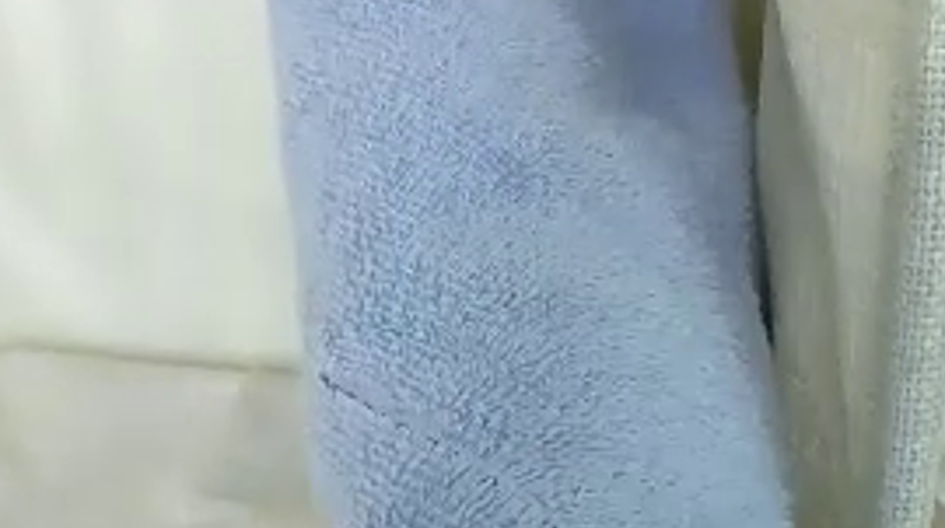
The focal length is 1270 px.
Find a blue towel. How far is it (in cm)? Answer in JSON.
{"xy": [526, 330], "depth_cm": 16.4}
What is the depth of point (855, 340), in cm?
17.9
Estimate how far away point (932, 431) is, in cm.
16.7
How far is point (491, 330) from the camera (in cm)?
16.4
